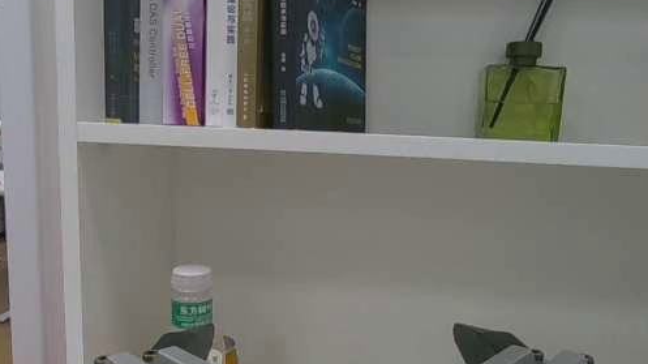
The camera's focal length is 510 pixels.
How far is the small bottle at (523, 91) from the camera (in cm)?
56.9
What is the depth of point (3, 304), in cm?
279.4
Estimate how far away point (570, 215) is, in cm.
63.6
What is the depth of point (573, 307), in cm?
65.2
